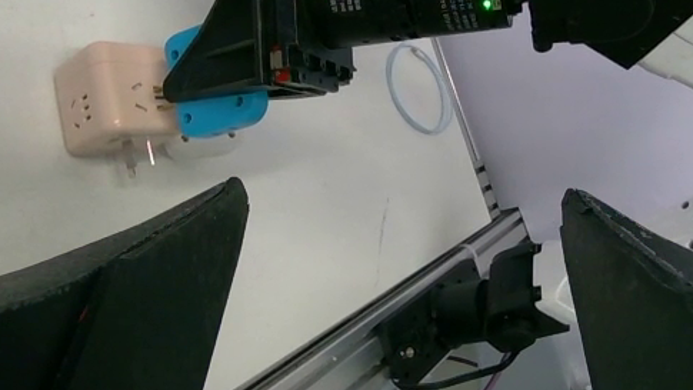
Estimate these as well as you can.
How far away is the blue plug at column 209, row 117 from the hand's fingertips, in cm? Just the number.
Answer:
21.7
